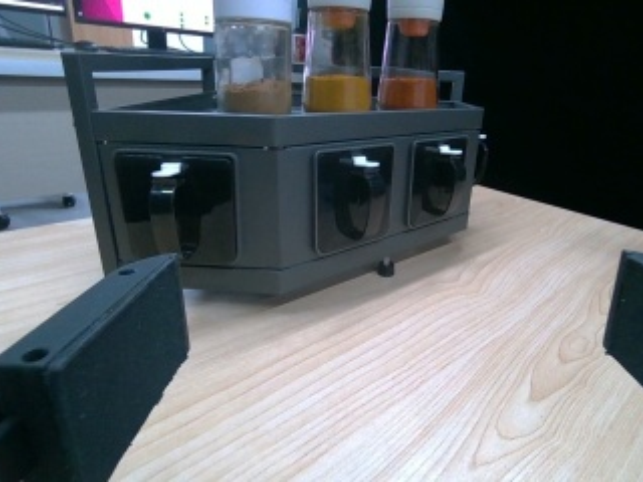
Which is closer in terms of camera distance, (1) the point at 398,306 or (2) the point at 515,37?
(1) the point at 398,306

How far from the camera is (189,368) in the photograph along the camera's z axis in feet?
0.96

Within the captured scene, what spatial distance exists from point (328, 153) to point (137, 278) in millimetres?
278

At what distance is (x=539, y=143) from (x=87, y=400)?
1.32m

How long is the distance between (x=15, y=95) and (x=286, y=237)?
4.566 ft

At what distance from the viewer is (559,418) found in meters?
0.26

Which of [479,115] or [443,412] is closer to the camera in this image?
[443,412]

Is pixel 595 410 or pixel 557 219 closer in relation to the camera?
pixel 595 410

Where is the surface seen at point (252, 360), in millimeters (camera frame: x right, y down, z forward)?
(-47, 83, 305)

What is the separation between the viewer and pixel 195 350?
1.029 feet

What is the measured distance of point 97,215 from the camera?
1.166 feet

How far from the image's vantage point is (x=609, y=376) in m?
0.31

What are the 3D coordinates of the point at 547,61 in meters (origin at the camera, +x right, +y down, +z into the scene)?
(0.608, -0.484, 1.135)

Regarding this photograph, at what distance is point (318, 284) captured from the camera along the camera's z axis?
419 mm

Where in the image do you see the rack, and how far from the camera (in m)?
(272,189), 0.330 m

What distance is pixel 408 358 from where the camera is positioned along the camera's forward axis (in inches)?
12.52

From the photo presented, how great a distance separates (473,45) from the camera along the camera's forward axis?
1.34 meters

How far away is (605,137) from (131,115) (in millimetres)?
1101
